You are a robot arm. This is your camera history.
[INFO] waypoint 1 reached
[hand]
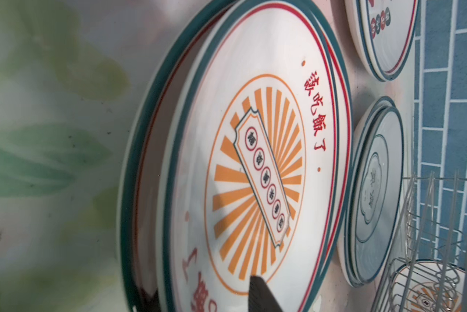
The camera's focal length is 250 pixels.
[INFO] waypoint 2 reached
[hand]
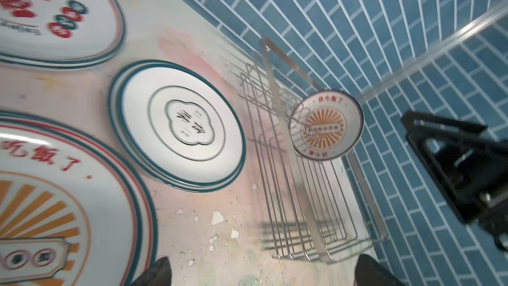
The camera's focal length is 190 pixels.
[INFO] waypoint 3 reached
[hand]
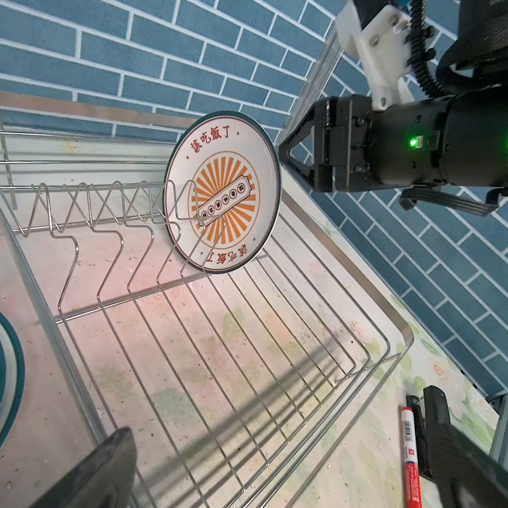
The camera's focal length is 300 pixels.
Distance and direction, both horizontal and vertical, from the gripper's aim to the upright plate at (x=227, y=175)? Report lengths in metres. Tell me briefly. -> Approximately 0.063 m to the left and 0.013 m up.
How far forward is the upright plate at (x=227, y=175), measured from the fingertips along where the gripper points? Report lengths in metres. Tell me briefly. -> About 0.316 m, forward only.
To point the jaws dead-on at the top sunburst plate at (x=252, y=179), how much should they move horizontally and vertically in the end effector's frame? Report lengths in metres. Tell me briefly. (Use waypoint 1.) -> Shift it 0.025 m to the right and 0.009 m up.
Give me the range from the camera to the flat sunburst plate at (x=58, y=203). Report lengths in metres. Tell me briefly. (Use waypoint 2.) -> The flat sunburst plate at (x=58, y=203) sits about 0.159 m away.
